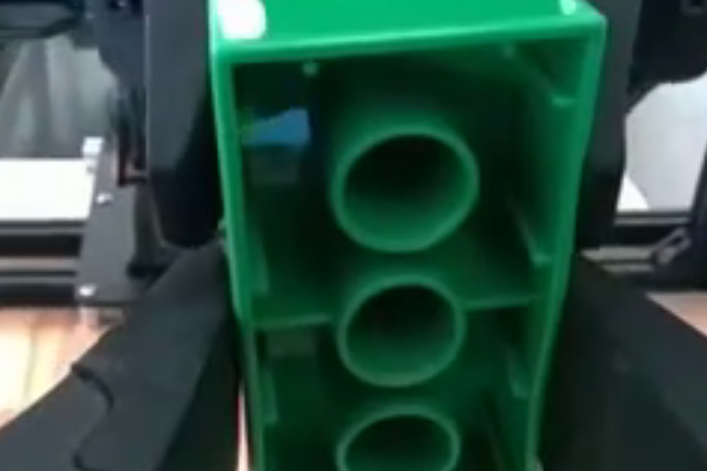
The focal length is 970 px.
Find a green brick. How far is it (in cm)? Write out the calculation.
Pixel: (404, 73)
Edge pixels: (232, 278), (568, 254)
Apparent span = sqrt((568 - 232)^2 + (278 - 254)^2) = 337 px
True span ≈ 3.0 cm
Depth = focal length * true span / apparent span = 970 * 3.0 / 337 = 8.6 cm
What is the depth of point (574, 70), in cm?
8.1
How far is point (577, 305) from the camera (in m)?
0.090
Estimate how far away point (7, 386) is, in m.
0.547
